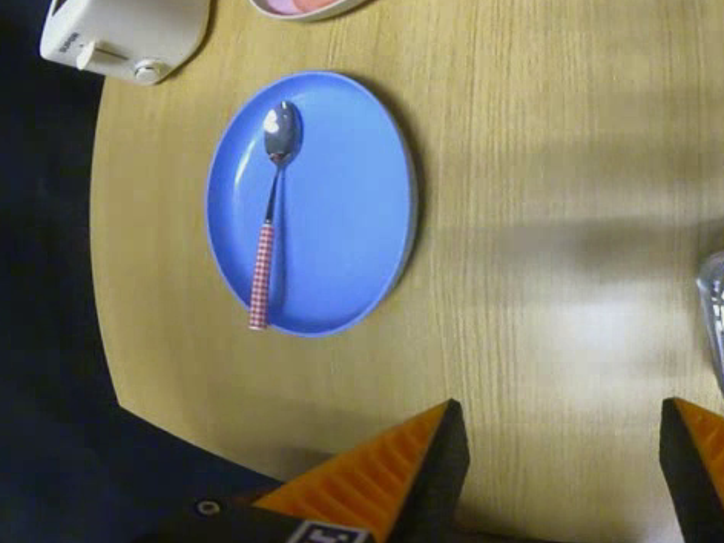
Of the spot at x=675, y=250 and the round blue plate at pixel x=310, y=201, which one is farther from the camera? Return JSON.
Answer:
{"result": "round blue plate at pixel x=310, y=201"}
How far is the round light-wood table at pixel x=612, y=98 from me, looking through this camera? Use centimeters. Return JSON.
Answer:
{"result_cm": 26.4}
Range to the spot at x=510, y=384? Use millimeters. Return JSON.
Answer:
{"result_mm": 333}
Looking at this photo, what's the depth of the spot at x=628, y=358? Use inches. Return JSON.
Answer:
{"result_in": 11.2}
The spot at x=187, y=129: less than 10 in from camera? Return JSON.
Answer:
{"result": false}
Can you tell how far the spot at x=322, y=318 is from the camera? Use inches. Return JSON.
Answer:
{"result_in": 15.2}
